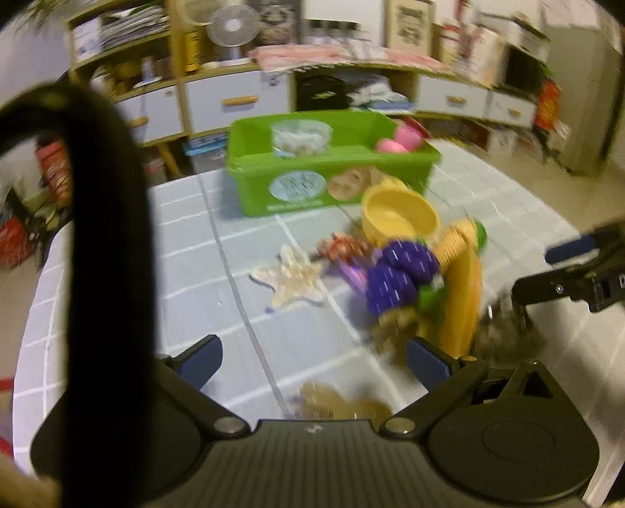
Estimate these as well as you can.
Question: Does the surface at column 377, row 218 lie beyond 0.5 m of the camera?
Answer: no

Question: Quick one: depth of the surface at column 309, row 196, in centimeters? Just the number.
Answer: 31.7

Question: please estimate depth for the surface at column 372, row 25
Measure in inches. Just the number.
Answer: 38.2

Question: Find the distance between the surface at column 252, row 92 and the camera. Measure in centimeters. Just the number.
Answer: 85.7

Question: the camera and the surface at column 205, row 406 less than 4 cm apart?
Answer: no

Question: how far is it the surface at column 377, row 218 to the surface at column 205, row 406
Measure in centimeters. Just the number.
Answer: 26.1

